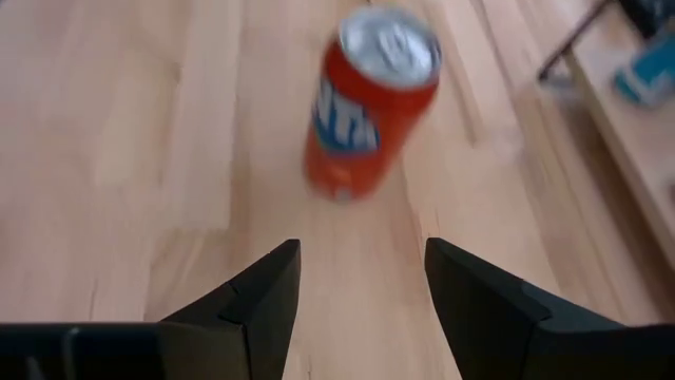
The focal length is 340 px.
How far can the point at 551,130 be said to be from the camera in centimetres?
34.7

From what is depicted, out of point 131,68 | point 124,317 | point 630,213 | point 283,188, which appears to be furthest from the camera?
point 630,213

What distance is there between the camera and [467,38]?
0.39 meters

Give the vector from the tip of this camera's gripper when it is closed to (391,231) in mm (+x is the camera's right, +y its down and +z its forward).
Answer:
(33, 12, 152)

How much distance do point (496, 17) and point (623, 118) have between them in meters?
0.20

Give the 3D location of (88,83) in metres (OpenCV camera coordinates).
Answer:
(-0.196, -0.086, 0.268)

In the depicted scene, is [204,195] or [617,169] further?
[617,169]

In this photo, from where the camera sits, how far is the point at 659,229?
0.26 metres

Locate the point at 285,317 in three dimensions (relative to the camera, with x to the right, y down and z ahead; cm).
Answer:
(-1.2, 3.1, 8.4)

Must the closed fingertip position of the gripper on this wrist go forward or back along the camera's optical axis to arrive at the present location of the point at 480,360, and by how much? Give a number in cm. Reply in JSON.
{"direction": "back", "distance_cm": 3.5}

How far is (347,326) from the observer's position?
22.4 centimetres

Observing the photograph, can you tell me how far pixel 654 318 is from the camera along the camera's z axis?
0.27m

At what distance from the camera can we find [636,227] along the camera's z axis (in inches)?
12.20

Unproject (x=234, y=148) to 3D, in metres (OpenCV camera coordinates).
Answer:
(-0.079, -0.034, 0.267)

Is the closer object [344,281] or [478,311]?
[478,311]

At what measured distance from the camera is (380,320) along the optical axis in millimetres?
230

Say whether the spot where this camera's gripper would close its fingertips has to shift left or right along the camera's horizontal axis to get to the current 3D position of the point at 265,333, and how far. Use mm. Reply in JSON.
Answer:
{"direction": "left", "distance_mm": 25}

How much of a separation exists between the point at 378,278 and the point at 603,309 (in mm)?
186

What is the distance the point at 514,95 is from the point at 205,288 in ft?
1.15

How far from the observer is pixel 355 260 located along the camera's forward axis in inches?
9.68

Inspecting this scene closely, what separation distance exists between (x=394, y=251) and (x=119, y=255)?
18.6cm

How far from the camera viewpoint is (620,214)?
1.029 ft

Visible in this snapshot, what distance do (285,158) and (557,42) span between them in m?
0.38

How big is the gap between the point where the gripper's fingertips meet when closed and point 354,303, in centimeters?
13.5

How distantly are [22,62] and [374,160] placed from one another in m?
0.29

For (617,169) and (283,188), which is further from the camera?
(617,169)

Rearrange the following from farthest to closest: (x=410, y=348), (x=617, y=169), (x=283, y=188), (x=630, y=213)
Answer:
(x=617, y=169)
(x=630, y=213)
(x=283, y=188)
(x=410, y=348)
